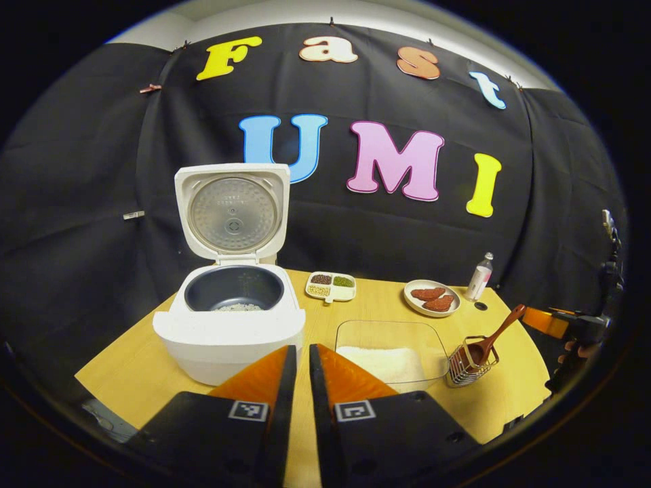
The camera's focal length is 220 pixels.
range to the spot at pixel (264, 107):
25.1 inches
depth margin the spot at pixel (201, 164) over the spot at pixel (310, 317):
6.8 inches
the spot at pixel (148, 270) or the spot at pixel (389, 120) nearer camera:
the spot at pixel (389, 120)
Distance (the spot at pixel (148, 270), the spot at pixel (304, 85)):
43.7 inches
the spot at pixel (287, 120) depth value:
26.0 inches
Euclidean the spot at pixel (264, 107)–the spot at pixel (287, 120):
4.5 inches
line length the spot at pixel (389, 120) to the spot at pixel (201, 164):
29.0 inches
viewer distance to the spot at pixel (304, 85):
23.5 inches
